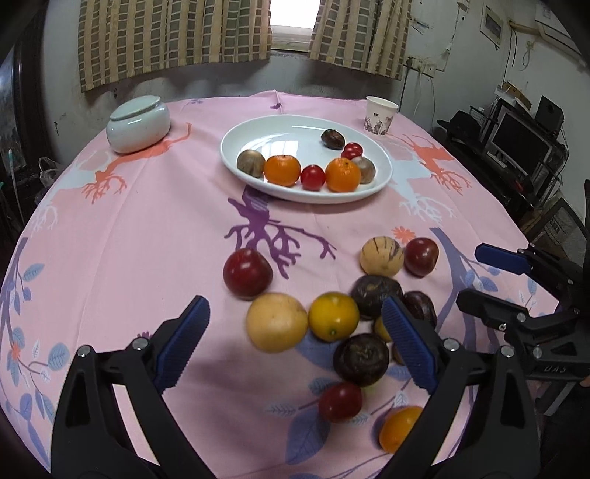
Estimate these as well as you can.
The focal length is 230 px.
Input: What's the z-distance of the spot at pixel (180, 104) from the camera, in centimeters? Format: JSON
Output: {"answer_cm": 47.5}
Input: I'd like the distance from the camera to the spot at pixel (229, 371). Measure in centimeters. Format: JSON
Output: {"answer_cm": 14.1}
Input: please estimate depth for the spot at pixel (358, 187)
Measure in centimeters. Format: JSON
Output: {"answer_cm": 29.4}
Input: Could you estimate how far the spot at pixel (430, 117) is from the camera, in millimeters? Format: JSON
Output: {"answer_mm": 1085}
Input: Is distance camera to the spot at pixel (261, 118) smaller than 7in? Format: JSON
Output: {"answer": false}
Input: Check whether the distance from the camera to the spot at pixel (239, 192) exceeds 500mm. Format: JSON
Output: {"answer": false}
